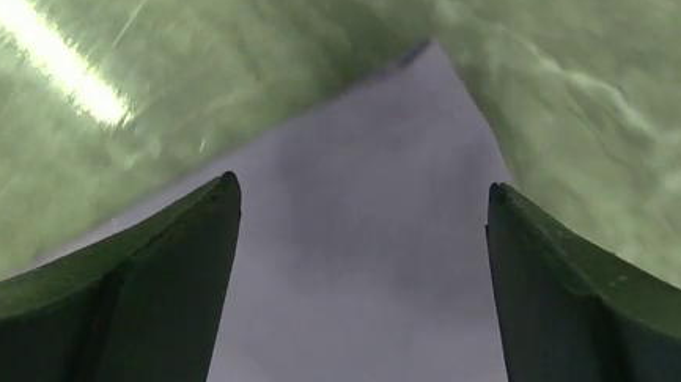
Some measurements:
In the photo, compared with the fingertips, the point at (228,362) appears lower.
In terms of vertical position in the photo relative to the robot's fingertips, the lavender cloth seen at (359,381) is further down.
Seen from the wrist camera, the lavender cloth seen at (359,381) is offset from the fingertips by 0.3 cm left.
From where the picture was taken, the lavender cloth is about 20.9 cm away.
